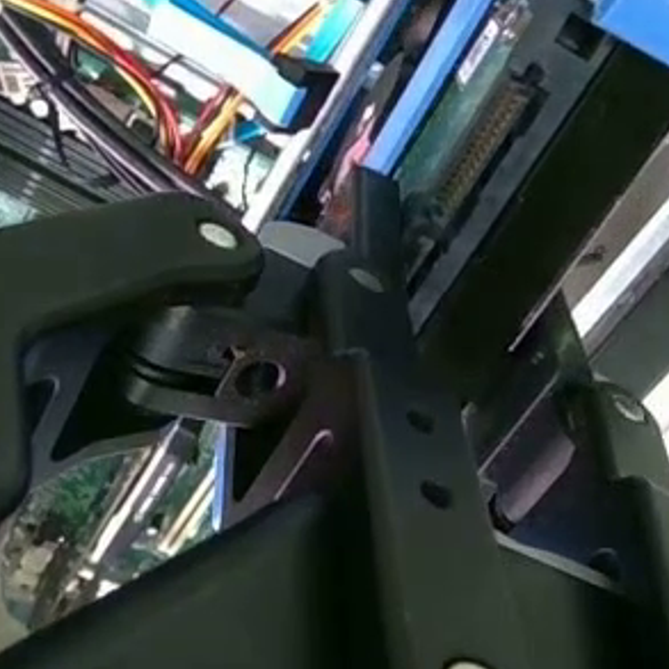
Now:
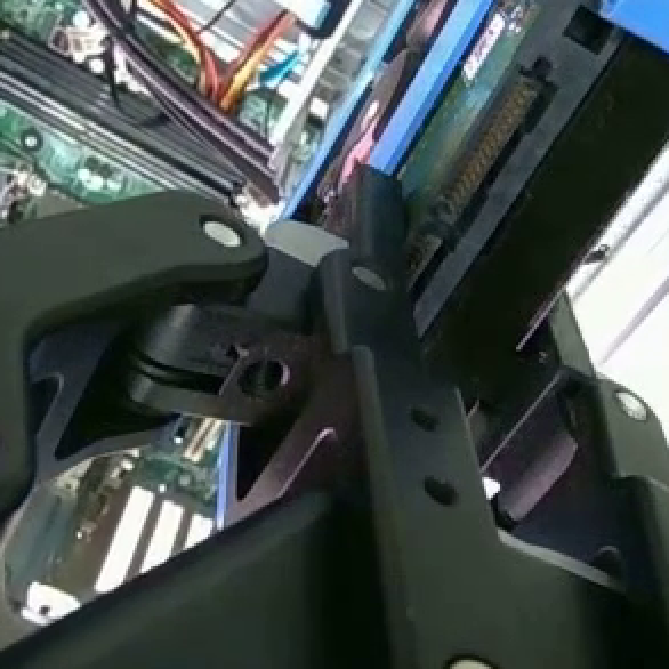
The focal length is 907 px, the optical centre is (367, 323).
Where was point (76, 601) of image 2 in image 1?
out of view
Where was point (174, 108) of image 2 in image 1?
[125, 171]
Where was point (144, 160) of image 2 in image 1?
hidden
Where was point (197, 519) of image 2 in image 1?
hidden
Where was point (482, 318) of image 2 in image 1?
moved
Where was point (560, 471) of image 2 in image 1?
on the gripper
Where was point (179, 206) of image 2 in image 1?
on the gripper
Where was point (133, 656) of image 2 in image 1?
on the gripper
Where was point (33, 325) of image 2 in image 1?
on the gripper
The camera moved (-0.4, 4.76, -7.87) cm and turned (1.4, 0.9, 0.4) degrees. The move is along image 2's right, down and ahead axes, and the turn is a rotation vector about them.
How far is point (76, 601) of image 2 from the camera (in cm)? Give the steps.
Same point in image 1: out of view, so can't triangulate
Estimated depth ~ 45.6 cm
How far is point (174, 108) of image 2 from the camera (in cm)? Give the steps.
Same point in image 1: (125, 171)
Lens distortion: small
Corrected for the turn = (125, 171) rotated by (-1.4, -0.9, -0.4) degrees = (110, 195)
Parallax in y = 195 - 108 = 87 px
Pixels from centre = 195 - 323 = -128 px
Depth = (focal length * move down - pixels from centre * move ahead) / parallax = (907 * 4.76 - (-128) * (-7.87)) / 87 = (4317.32 - 1007.36) / 87 = 3309.96 / 87 = 38.0 cm
